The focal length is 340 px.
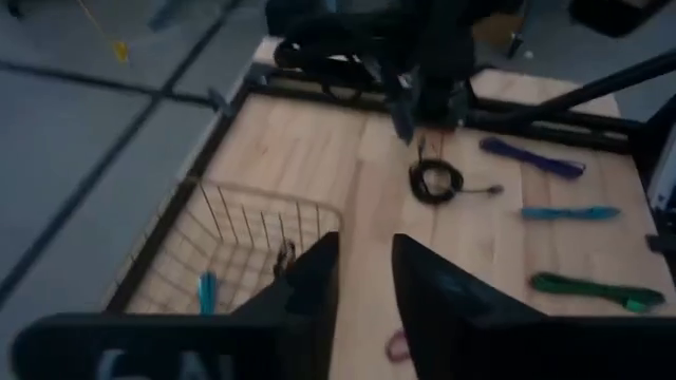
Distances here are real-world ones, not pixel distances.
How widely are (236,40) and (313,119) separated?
2.037m

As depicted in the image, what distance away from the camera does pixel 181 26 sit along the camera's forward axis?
2435 millimetres

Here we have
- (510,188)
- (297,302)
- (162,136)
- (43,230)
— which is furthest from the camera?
(162,136)

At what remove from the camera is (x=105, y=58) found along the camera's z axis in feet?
7.286

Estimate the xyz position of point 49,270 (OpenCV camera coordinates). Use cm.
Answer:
(-119.0, 31.7, 138.1)

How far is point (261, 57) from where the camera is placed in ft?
2.474

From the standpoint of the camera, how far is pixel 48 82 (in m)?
2.075

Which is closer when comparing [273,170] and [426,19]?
[426,19]

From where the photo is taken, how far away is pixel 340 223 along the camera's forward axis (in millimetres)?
525

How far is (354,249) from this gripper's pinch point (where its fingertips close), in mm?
399

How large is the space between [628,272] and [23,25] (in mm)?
3547

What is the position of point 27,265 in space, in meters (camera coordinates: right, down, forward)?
(-1.290, 0.299, 1.397)

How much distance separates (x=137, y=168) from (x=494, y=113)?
1673mm

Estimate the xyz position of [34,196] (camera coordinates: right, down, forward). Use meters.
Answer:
(-1.441, 0.017, 1.592)

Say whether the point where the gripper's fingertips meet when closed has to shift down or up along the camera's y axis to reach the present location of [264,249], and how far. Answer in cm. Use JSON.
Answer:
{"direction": "down", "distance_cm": 6.4}

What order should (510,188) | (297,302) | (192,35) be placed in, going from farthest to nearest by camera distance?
(192,35) > (510,188) > (297,302)

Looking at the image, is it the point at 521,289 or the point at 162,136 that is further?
the point at 162,136

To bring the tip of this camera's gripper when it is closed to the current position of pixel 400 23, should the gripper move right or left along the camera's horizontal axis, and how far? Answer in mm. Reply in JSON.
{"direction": "right", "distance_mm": 21}

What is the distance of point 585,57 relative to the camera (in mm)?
2166

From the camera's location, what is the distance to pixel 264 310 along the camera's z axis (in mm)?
60

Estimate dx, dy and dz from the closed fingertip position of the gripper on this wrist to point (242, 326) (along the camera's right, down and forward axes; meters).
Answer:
(-0.020, -0.005, -0.075)

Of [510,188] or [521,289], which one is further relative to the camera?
[510,188]

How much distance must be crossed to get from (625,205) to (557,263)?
0.584 ft

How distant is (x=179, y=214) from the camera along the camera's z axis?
534mm

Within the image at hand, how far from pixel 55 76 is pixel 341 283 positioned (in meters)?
2.559

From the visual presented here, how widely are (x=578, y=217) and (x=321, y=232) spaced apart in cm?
40.3

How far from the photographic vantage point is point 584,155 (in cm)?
60.3
